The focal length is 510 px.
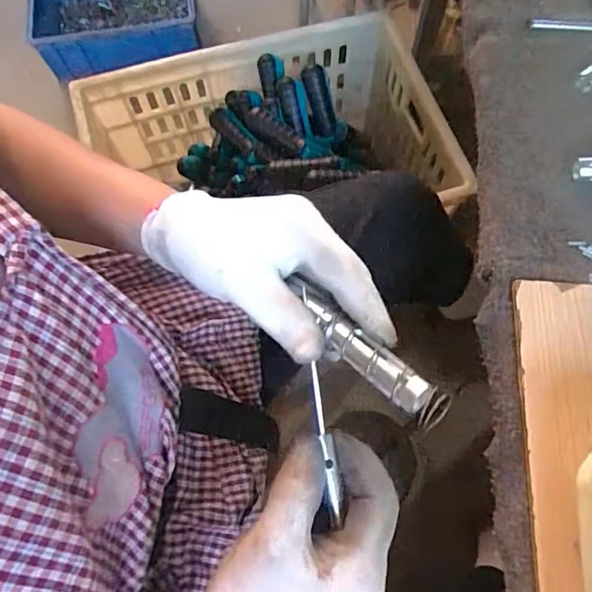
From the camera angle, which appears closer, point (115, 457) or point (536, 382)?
point (115, 457)

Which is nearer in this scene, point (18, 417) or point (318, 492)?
point (18, 417)

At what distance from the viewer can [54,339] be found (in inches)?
9.66

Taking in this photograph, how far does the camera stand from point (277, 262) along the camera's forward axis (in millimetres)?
277

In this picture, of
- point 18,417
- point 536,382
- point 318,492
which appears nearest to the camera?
point 18,417

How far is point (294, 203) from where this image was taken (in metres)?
0.283

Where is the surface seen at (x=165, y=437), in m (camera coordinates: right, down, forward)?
(-0.079, 0.086, 0.314)

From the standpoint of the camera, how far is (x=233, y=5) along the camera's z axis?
48.41 inches

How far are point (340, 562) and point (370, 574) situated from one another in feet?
0.052

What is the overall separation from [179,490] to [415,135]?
0.658 m

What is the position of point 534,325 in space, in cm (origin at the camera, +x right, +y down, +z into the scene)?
(15.6, 1.9, 33.0)

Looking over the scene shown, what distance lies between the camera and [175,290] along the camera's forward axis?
0.451 metres

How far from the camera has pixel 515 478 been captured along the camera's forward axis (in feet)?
1.018

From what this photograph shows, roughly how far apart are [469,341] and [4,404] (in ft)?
2.528

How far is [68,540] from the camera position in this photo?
0.744ft

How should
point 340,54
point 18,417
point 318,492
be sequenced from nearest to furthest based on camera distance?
point 18,417, point 318,492, point 340,54

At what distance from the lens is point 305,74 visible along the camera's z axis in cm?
72.5

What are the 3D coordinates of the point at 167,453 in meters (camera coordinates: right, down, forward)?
(-0.077, 0.095, 0.312)

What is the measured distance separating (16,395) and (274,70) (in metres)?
0.681

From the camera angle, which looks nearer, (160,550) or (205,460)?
(160,550)

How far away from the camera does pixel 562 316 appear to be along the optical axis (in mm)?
332

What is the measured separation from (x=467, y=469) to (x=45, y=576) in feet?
2.461

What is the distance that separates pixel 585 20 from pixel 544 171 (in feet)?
0.513
